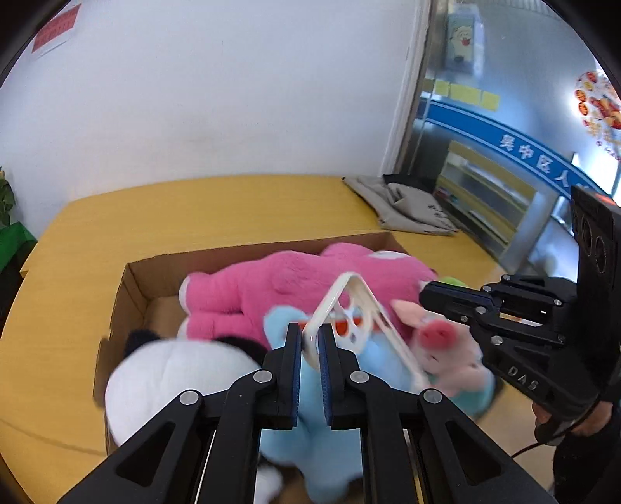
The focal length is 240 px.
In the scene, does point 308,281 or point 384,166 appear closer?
point 308,281

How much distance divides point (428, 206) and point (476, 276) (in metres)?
0.31

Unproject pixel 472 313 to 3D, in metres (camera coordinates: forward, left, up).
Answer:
(0.152, -0.130, -0.037)

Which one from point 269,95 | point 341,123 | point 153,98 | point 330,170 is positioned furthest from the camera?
point 330,170

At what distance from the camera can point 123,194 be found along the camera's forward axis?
0.59 metres

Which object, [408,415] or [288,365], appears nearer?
[408,415]

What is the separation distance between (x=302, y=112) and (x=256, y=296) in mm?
718

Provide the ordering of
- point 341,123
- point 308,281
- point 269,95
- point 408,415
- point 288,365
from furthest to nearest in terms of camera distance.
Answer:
point 341,123 > point 269,95 > point 308,281 > point 288,365 > point 408,415

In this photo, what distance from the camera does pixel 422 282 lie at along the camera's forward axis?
0.29 metres

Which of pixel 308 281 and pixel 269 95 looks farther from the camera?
pixel 269 95

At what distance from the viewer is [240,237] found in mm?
501

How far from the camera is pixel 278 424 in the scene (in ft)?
0.21

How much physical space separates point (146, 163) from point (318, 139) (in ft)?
2.05

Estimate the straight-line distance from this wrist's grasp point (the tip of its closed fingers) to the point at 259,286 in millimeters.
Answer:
161

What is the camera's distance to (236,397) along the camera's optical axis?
66 millimetres

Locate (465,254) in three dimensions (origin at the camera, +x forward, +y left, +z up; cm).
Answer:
(62.5, -49.4, 4.1)

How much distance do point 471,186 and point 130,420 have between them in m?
1.06

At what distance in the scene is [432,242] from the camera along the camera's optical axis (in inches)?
24.96

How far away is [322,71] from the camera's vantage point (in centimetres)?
61.1

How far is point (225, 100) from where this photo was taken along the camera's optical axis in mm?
585

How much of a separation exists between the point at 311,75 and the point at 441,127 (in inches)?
22.43

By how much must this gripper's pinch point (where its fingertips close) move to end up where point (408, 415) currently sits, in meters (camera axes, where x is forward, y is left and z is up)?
(-0.069, -0.034, -0.014)

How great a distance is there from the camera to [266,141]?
0.74m

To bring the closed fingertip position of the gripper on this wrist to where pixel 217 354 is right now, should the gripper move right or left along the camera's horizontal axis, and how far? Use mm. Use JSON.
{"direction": "left", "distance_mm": 72}

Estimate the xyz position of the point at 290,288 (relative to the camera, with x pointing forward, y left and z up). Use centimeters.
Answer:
(27.1, 1.9, -2.4)

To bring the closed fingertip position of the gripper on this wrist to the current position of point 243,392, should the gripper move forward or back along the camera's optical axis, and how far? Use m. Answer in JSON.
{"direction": "back", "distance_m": 0.062}

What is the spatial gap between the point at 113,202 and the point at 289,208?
0.57 metres
